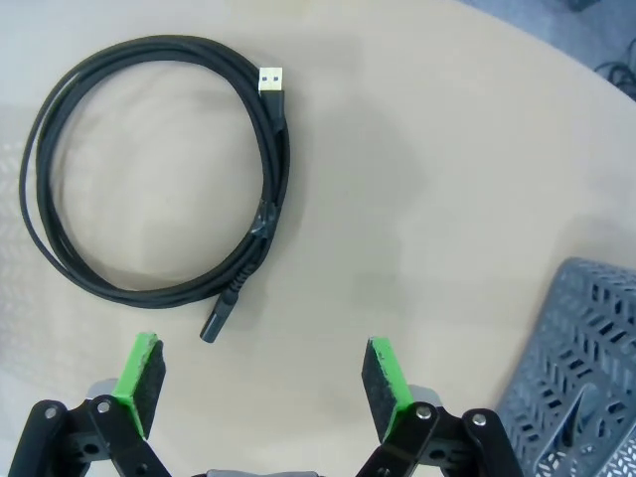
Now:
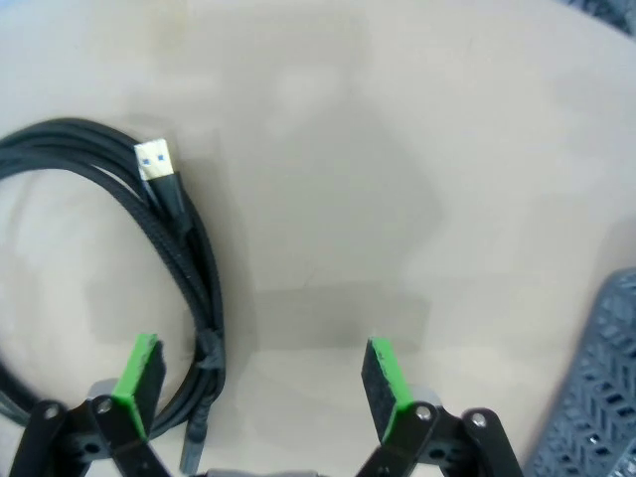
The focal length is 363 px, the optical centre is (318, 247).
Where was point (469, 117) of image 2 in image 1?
[473, 107]
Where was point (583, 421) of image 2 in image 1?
[539, 380]
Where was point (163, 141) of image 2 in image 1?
[280, 68]
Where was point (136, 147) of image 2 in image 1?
[260, 68]
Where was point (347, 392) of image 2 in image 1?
[353, 292]
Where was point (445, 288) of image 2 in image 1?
[440, 222]
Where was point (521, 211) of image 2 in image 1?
[501, 180]
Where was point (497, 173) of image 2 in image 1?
[486, 149]
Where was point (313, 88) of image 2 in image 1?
[378, 65]
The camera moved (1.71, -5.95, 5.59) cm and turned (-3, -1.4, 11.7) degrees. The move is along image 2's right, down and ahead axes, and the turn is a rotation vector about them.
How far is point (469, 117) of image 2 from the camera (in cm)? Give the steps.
In image 1: (473, 107)
Lens distortion: too large to triangulate
Depth by eye ≈ 12.9 cm
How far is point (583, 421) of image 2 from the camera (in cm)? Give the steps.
In image 1: (539, 380)
Lens distortion: too large to triangulate
Depth by eye ≈ 16.6 cm
